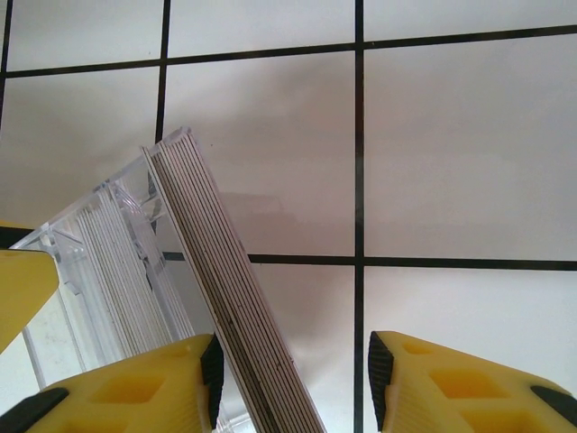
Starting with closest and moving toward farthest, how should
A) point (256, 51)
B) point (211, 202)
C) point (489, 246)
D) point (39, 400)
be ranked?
point (39, 400) → point (211, 202) → point (489, 246) → point (256, 51)

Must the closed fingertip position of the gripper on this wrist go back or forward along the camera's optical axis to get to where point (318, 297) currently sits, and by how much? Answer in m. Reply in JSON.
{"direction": "forward", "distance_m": 0.066}

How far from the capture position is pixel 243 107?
17.3cm

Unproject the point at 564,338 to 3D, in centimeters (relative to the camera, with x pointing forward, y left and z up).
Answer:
(14.0, -11.0, -4.7)

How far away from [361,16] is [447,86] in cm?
5.3

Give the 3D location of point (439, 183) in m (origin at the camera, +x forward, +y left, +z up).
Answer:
(0.154, -0.066, 0.016)

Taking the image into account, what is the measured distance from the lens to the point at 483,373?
0.222 ft

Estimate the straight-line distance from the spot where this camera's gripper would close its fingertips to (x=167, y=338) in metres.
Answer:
0.038

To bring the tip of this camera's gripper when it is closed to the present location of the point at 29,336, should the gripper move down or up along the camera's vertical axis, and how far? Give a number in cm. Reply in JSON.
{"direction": "down", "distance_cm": 2.4}

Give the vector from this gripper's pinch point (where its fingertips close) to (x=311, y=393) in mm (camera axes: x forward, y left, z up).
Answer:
(62, -8, -41)

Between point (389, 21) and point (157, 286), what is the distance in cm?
15.4

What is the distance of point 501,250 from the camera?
147mm

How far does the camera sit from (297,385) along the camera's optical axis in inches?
3.22

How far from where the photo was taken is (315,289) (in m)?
0.159

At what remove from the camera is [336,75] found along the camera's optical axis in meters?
0.167

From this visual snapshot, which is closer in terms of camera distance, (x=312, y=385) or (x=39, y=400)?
(x=39, y=400)

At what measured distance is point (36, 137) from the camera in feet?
0.634

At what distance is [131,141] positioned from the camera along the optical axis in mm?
183

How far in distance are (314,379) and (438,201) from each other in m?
0.095

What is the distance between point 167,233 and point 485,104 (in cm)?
15.7

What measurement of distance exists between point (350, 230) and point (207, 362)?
0.095 meters

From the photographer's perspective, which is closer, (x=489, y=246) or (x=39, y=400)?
(x=39, y=400)

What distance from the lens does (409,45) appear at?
0.162 meters

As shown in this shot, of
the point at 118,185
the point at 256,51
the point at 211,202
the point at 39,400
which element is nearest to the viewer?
the point at 39,400

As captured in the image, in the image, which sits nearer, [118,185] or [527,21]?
[118,185]

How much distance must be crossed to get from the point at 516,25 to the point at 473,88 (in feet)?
0.109

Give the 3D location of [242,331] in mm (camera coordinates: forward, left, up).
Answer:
(83, 11, -26)
